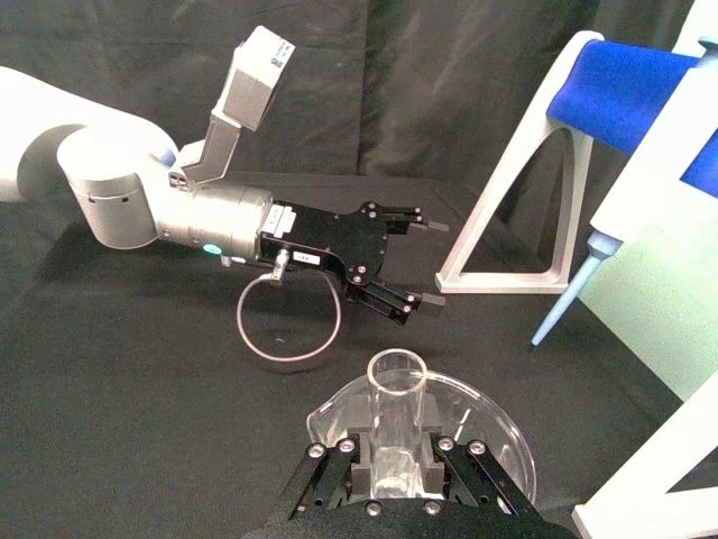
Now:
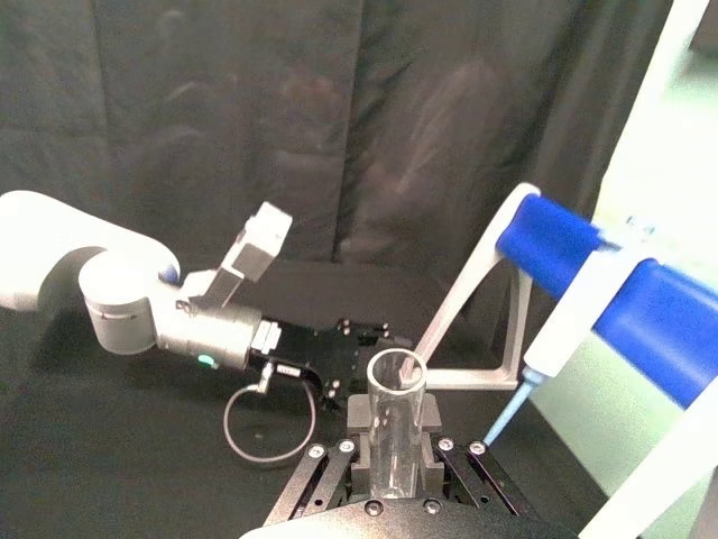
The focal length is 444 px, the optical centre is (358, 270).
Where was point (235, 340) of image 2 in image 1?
[242, 224]
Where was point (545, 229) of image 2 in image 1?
[613, 76]
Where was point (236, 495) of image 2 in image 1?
[255, 397]
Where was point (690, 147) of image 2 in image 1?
out of view
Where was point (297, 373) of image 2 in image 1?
[317, 261]
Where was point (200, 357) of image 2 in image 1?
[205, 247]
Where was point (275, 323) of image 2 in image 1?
[289, 207]
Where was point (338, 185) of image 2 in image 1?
[359, 84]
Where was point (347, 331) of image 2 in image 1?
[373, 215]
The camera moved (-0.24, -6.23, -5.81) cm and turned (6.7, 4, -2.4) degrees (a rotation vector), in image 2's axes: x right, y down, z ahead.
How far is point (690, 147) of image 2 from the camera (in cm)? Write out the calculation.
Match in image 1: out of view, so can't triangulate
Depth by eye ≈ 68.2 cm
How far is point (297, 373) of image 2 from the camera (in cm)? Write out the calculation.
Match in image 1: (317, 261)
Lens distortion: small
Without the rotation = (317, 261) rotated by (-6.7, -4, 2.4) degrees = (285, 311)
Parallax in y = 311 - 373 = -62 px
Pixels from centre = 311 - 270 = 41 px
Depth = (focal length · move down - pixels from centre · move ahead) / parallax = (444 · (-6.23) - 41 · (-5.81)) / (-62) = (-2766.12 - (-238.21)) / (-62) = -2527.91 / (-62) = 40.8 cm
